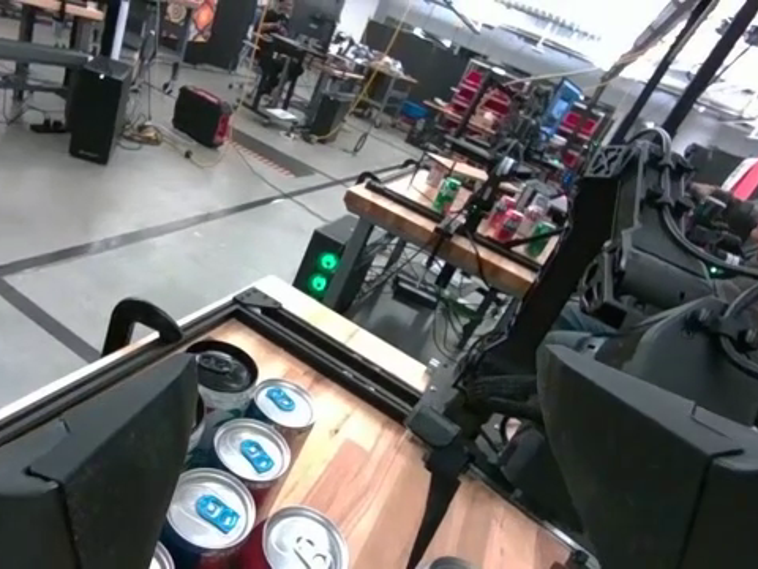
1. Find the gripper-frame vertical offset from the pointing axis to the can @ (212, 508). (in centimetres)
Should be 16.1 cm down.
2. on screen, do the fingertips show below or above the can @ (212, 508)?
The fingertips appear above the can @ (212, 508) in the picture.
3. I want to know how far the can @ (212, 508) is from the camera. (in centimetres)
Maybe 29.0 cm.
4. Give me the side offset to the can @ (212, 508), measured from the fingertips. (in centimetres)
Close to 6.5 cm to the left.
